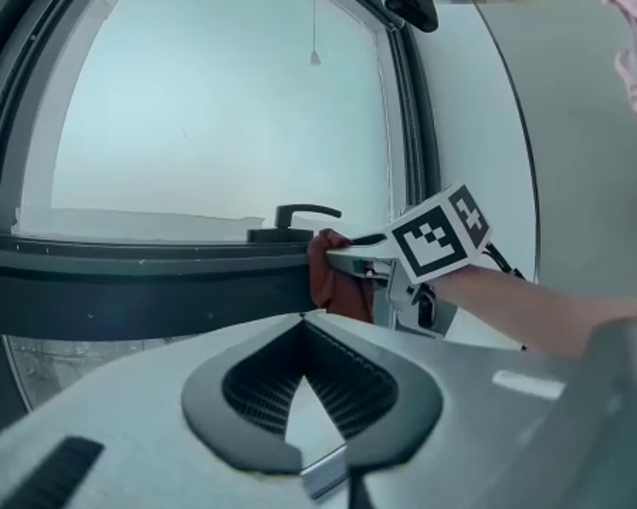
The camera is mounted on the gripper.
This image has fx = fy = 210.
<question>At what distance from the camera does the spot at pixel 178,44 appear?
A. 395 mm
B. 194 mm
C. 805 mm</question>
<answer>B</answer>
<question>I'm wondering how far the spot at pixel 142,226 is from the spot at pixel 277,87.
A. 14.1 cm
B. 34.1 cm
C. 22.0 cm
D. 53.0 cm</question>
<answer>B</answer>
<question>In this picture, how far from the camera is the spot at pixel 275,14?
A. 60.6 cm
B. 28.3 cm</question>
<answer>B</answer>
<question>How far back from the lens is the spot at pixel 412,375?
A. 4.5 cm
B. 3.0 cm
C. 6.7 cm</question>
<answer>C</answer>
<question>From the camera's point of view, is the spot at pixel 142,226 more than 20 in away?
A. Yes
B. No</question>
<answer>B</answer>
